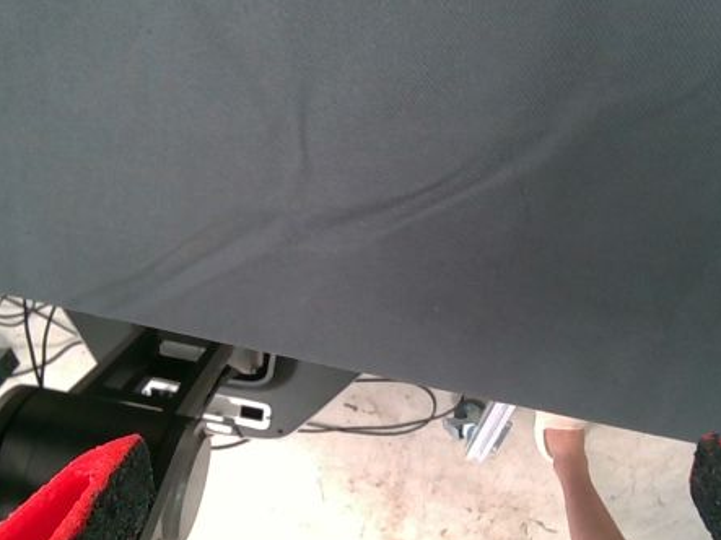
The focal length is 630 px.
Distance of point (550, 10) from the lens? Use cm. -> It's roughly 18.7 cm from the lens.
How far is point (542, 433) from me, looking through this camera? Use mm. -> It's 1439 mm away.
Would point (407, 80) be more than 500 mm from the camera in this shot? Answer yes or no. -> No.
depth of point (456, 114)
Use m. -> I'd estimate 0.204 m.
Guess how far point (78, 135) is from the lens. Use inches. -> Depth: 8.6 in.
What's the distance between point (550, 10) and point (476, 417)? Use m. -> About 1.272 m apart.
